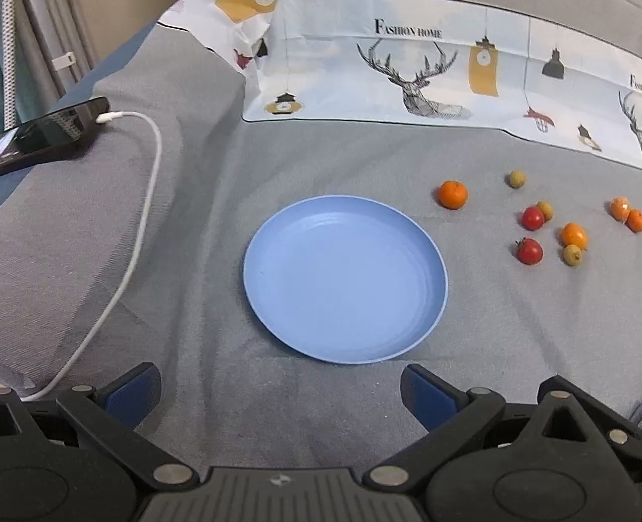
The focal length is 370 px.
If I drew a straight line from the blue plate located at 345,328 to the spot at pixel 174,132, how long would it be? Measure in cm. 24.5
If I drew a straight line from the grey cloth located at 205,224 to the phone located at 39,140, how long would it be? Measure in cm. 20.9
If I drew a straight line from the orange located at 452,195 to the spot at pixel 130,236, how long would it be? Measure in cm. 36.7
If I drew a straight line from the spot at pixel 260,350 to the spot at pixel 500,55, how long would it be? Measure in cm. 68.6
If I drew a straight line from the spot at pixel 202,65 to the spot at pixel 310,28, how long would it be? Measure in cm. 27.8
How far away from the viewer does the orange located at 452,195 sit? Measure in cm. 43.8
